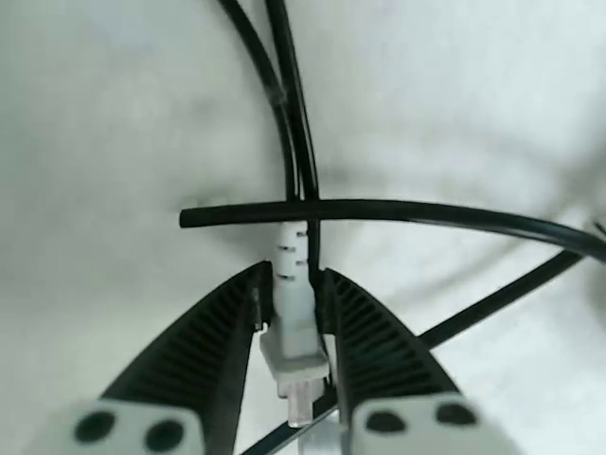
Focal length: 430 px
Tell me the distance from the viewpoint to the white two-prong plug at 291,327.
12.1 centimeters

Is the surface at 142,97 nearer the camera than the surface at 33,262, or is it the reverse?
the surface at 142,97

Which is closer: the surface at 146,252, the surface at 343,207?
the surface at 343,207

